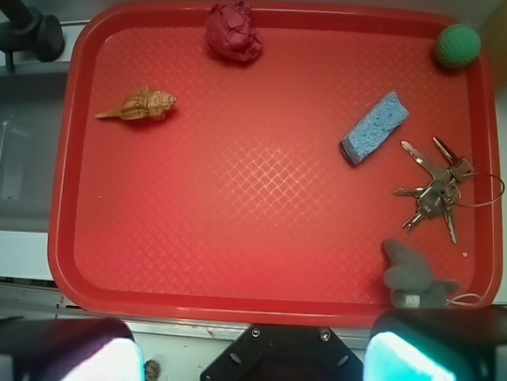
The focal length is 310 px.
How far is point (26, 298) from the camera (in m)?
0.314
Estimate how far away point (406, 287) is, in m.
0.249
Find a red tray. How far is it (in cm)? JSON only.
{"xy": [240, 233], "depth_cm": 29.9}
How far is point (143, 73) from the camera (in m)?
0.319
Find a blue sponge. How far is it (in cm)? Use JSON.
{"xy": [375, 127], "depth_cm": 28.4}
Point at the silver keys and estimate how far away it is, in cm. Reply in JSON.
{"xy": [436, 190], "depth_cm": 29.2}
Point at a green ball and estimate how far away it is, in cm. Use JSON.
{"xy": [456, 45], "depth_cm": 28.3}
